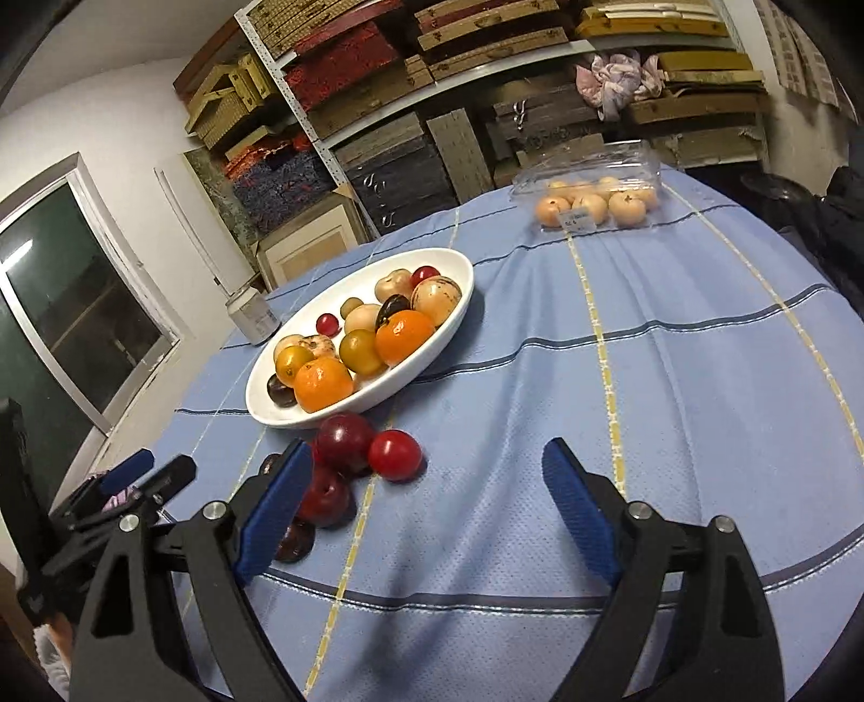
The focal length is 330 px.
Input: Which one is less deep in the scene, the dark fruit located at (394, 452) or the white dish?
Output: the dark fruit
Input: I need the width of the dark fruit located at (394, 452).
Output: 1.2 inches
Input: How far are the white dish located at (448, 262) and the dark fruit located at (394, 452) from each other?
Output: 8.6 inches
